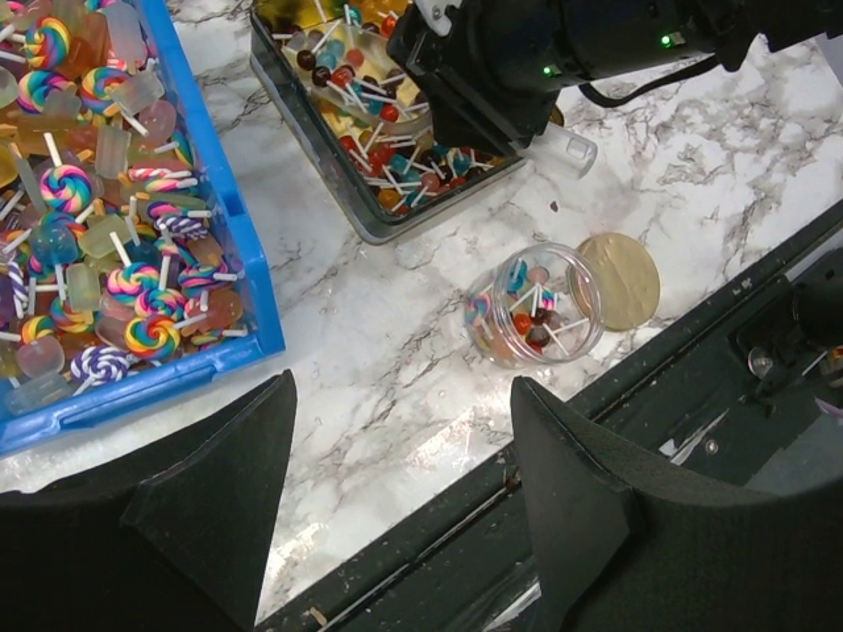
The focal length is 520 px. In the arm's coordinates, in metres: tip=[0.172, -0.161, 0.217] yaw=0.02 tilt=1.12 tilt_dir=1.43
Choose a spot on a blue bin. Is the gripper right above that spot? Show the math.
Blue bin: pixel (100, 404)
Spot straight below the gripper: (316, 417)
Error right in the image ~ -0.114 m
Error up in the image ~ 0.002 m
Image right, in the arm's axes = (cos(yaw), sin(yaw)) = (cos(0.02), sin(0.02)) = (1.000, 0.020)
Image up, in the arm's axes = (-sin(yaw), cos(yaw)) = (-0.020, 1.000)
Move = error right * image right + error up * image up = -0.114 * (1.000, 0.020) + 0.002 * (-0.020, 1.000) = (-0.114, 0.000) m
Target = tip + move = (0.172, -0.161) + (-0.114, 0.000) = (0.058, -0.161) m
Length of the move = sqrt((-0.114)**2 + 0.000**2) = 0.114 m
Lined up (within 0.02 m)? 0.114 >= 0.02, so no
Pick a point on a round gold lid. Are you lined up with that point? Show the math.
Round gold lid: pixel (622, 263)
Spot straight below the gripper: (316, 417)
Error right in the image ~ 0.246 m
Error up in the image ~ 0.129 m
Image right, in the arm's axes = (cos(yaw), sin(yaw)) = (cos(0.02), sin(0.02)) = (1.000, 0.020)
Image up, in the arm's axes = (-sin(yaw), cos(yaw)) = (-0.020, 1.000)
Move = error right * image right + error up * image up = 0.246 * (1.000, 0.020) + 0.129 * (-0.020, 1.000) = (0.243, 0.134) m
Target = tip + move = (0.172, -0.161) + (0.243, 0.134) = (0.415, -0.027) m
Length of the move = sqrt(0.243**2 + 0.134**2) = 0.277 m
Lined up (within 0.02 m)? 0.277 >= 0.02, so no
